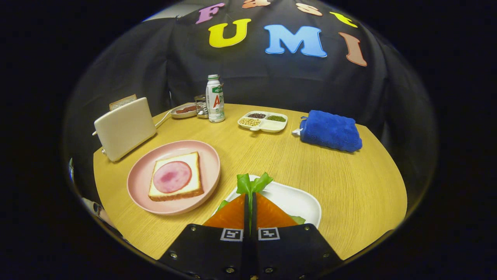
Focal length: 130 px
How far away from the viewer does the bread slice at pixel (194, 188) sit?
The picture puts the bread slice at pixel (194, 188) at a depth of 17.5 cm.
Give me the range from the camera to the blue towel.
The camera sees the blue towel at a depth of 29.4 cm.
